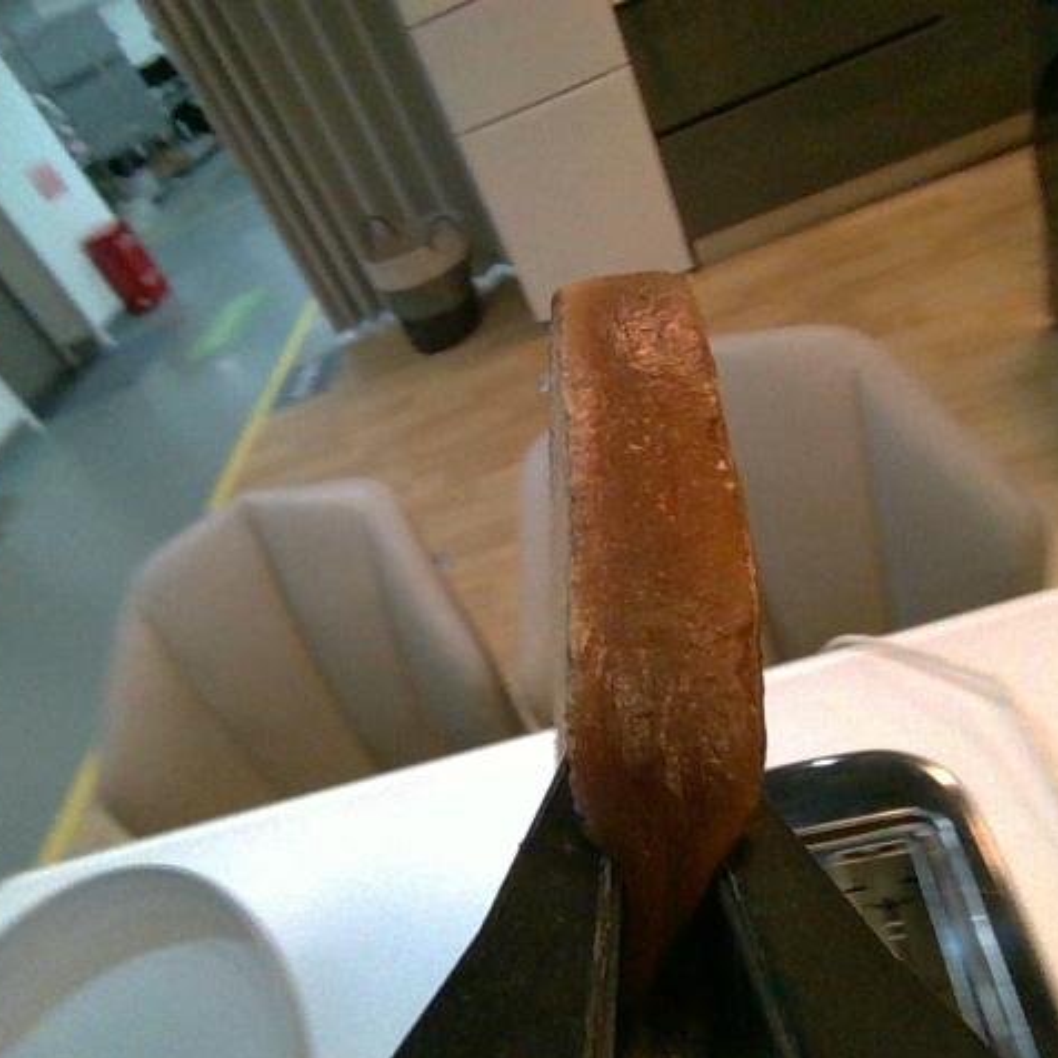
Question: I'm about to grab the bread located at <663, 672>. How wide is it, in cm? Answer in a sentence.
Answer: Measured across, the bread located at <663, 672> comes to 1.8 centimetres.

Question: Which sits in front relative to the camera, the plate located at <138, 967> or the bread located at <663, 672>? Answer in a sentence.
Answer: Between the plate located at <138, 967> and the bread located at <663, 672>, the lens is nearest to the bread.

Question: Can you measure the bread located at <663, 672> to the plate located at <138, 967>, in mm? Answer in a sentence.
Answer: Between the bread located at <663, 672> and the plate located at <138, 967>, the distance is 326 millimetres.

